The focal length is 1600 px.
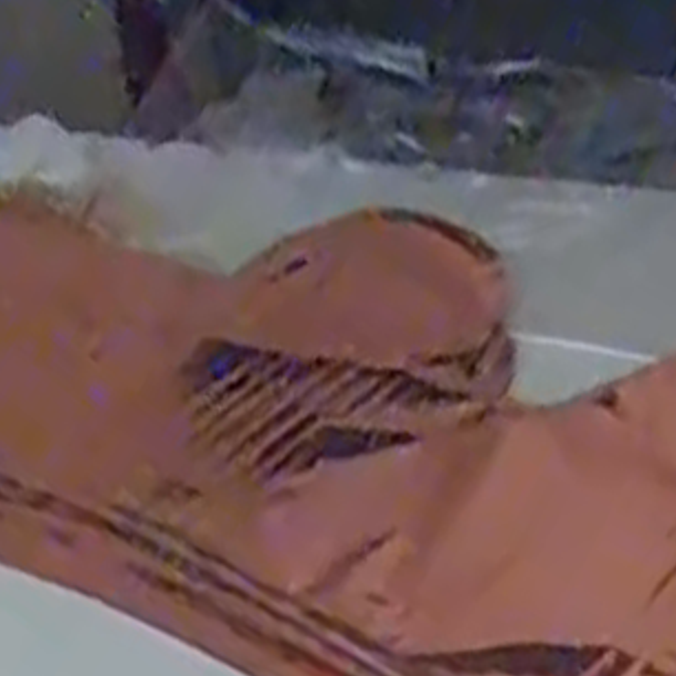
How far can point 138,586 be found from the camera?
50.2 cm

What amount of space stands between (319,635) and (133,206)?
26.7 cm

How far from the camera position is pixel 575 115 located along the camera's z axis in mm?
687

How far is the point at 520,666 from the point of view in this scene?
18.44 inches

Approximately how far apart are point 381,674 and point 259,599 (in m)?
0.049

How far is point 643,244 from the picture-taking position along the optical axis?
0.731 metres

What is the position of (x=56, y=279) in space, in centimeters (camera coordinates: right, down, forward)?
(-11.1, -2.3, 63.9)

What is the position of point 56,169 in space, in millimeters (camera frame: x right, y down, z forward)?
(-121, -72, 700)

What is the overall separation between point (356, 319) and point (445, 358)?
1.66 inches

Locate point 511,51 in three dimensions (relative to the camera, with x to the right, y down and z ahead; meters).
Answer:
(0.072, -0.118, 0.675)

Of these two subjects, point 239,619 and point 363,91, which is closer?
point 239,619

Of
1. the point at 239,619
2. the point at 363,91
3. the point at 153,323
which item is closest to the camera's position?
the point at 239,619

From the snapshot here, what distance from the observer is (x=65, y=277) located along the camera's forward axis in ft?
2.094

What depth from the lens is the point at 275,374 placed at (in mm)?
593

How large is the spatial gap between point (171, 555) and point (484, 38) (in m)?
0.279

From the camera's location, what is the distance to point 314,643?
1.566 feet

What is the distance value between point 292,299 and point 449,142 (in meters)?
0.148

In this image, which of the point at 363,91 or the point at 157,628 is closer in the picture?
the point at 157,628

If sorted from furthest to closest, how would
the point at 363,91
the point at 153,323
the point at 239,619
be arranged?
the point at 363,91
the point at 153,323
the point at 239,619

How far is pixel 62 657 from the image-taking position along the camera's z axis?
0.487 metres

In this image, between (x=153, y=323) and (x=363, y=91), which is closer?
(x=153, y=323)

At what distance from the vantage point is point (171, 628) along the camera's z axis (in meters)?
0.490

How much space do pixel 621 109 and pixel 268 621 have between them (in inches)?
11.68
